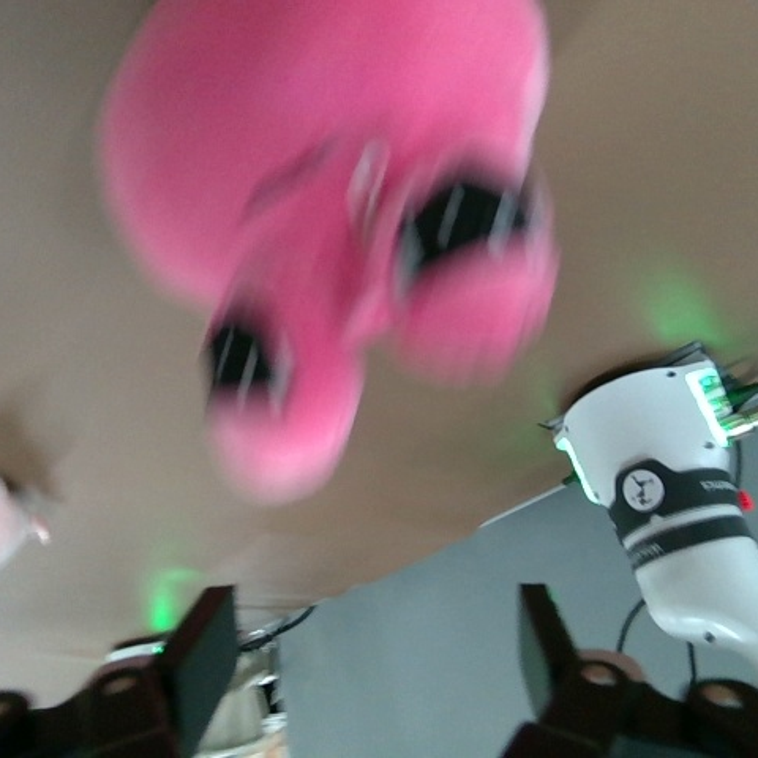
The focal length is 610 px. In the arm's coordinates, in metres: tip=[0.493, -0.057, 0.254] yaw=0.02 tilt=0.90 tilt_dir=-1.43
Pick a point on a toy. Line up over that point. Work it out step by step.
Toy: pixel (345, 237)
Going straight down, the gripper lands at: (310, 77)
Gap right in the image ≈ 0.006 m
Gap up in the image ≈ 0.044 m, after correcting for the viewing angle (in raw pixels, the point is below the landing spot)
Image right, in the arm's axes = (cos(yaw), sin(yaw)) = (cos(0.02), sin(0.02)) = (1.000, 0.020)
Image up, in the arm's axes = (-sin(yaw), cos(yaw)) = (-0.020, 1.000)
Move = gap right × image right + gap up × image up = 0.006 × (1.000, 0.020) + 0.044 × (-0.020, 1.000) = (0.005, 0.044) m
Target = tip + move = (0.493, -0.057) + (0.005, 0.044) = (0.498, -0.013) m
Length of the move = √(0.005² + 0.044²) = 0.044 m
Lined up before moving (within 0.02 m)? 0.044 ≥ 0.02, so no
